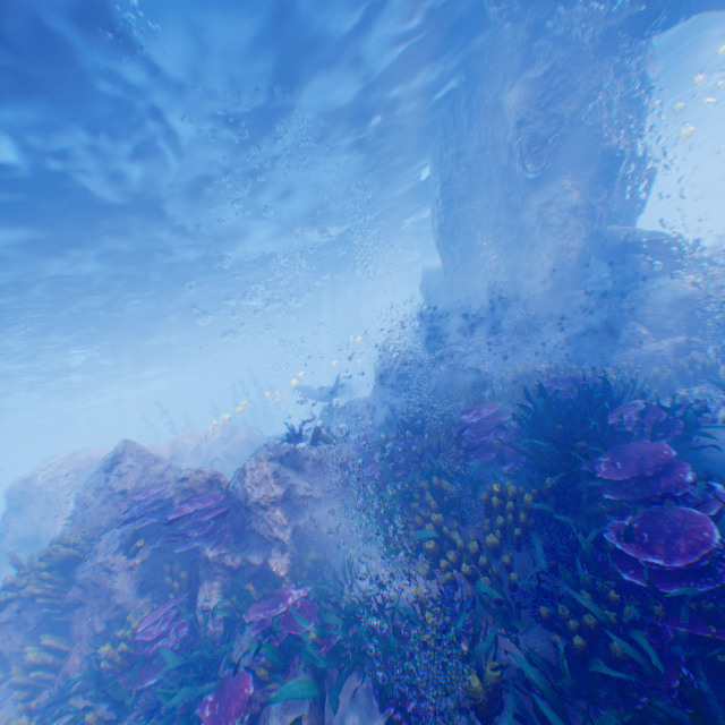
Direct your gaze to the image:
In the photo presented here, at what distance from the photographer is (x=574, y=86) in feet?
36.8

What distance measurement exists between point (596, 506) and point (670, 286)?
9807mm

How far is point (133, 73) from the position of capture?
866 cm

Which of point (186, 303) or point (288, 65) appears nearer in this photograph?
point (288, 65)

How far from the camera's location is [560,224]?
43.1 ft

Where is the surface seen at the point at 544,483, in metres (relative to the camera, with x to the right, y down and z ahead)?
(2.85, 1.89, 5.68)

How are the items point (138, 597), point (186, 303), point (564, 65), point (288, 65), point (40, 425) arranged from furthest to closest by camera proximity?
point (40, 425) > point (186, 303) > point (564, 65) > point (288, 65) > point (138, 597)

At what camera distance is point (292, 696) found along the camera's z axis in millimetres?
4316

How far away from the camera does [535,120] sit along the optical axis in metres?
11.6

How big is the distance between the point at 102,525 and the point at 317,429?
6.28 metres

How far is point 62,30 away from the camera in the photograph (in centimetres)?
730

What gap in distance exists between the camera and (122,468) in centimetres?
987

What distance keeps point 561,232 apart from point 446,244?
21.2ft

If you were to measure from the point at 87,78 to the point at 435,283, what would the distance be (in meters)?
17.2

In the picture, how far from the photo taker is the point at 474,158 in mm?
15109

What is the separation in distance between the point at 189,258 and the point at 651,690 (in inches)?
844

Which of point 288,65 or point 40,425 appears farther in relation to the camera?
point 40,425

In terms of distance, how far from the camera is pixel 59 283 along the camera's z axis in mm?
16438

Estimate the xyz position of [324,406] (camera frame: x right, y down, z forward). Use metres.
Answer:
(-2.14, 2.46, 20.47)

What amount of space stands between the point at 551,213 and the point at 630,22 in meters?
5.09

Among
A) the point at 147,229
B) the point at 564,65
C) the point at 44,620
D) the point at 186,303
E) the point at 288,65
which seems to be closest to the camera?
the point at 44,620

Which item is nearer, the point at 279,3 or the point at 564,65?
the point at 279,3

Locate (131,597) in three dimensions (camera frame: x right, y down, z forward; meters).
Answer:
(-4.75, 4.85, 7.47)
